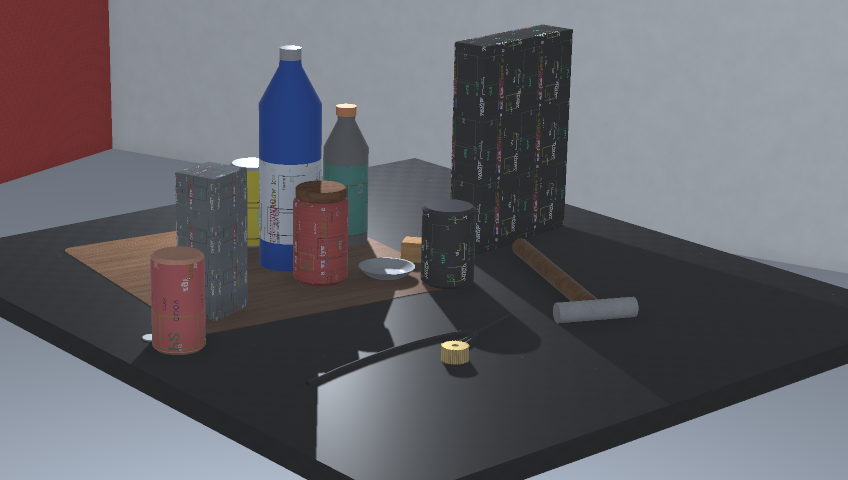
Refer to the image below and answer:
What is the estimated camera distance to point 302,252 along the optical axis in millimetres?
2494

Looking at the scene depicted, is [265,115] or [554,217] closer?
[265,115]

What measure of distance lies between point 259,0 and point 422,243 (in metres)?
4.15

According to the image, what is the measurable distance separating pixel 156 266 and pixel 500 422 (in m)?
0.47

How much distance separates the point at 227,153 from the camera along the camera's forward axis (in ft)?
22.19

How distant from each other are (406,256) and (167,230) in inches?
15.28

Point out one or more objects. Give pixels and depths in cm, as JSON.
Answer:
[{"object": "hammer", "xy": [573, 291], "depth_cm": 244.6}, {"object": "bowl", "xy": [386, 268], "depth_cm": 257.7}]

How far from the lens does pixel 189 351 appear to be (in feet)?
7.34

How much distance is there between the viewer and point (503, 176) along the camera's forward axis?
267.5cm

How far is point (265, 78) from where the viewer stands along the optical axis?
21.643 ft

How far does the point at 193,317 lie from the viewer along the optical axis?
223.0 centimetres

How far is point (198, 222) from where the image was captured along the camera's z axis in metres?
2.33

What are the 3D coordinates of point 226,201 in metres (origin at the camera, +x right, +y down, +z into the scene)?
(-0.253, -0.049, 2.335)

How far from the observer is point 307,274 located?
8.196 feet

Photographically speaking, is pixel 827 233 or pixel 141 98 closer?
pixel 827 233

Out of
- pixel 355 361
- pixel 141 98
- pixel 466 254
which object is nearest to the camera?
pixel 355 361

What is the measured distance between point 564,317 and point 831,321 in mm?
359

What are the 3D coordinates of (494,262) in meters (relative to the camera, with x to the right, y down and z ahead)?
(0.102, 0.032, 2.633)
